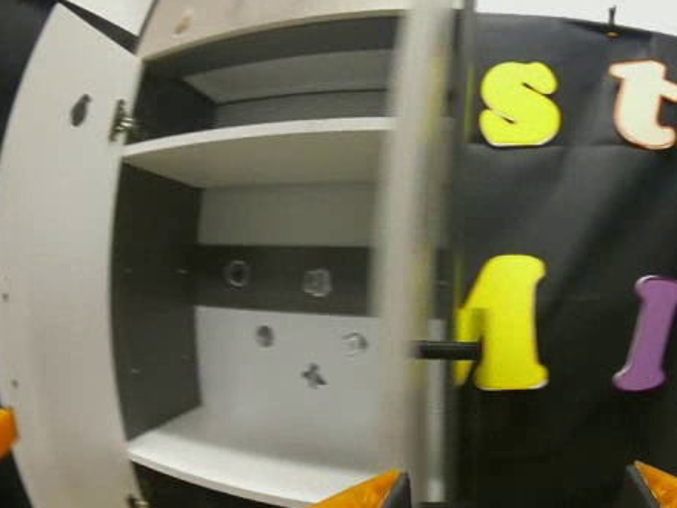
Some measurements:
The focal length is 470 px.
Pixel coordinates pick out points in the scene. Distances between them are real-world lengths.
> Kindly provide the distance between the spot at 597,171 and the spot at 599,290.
~311 millimeters.
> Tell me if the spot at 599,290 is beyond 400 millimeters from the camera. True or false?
True.
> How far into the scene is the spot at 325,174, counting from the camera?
~722 millimeters.
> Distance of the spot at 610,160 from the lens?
~909 millimeters.
